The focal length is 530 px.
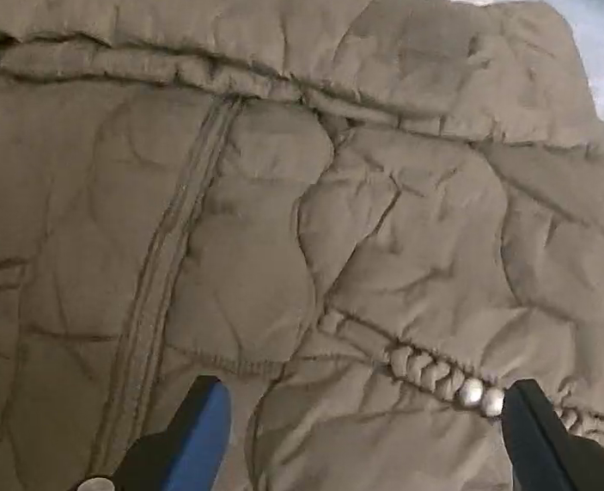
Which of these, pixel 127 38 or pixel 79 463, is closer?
pixel 79 463

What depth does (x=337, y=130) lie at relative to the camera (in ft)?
0.936

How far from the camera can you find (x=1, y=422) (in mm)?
159

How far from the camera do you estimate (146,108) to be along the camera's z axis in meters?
0.275

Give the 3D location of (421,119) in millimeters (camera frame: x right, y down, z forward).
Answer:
(66, -71, 286)

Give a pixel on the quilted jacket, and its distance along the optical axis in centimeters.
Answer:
(289,188), 24.4 centimeters

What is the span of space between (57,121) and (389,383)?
21.4 centimetres

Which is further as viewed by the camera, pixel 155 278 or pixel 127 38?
pixel 127 38

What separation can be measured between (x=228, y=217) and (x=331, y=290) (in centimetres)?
5.7

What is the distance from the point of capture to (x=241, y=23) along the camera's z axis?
278mm

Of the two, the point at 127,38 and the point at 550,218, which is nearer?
the point at 550,218

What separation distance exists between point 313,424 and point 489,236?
0.123 m

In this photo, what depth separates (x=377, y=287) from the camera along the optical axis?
207mm

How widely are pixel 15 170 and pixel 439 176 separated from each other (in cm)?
21.4

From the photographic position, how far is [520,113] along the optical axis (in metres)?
0.297

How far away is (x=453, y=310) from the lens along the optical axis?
0.656 ft

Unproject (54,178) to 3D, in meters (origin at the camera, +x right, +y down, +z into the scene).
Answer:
(-0.119, -0.032, 0.232)

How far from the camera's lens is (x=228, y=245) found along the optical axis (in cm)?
21.6
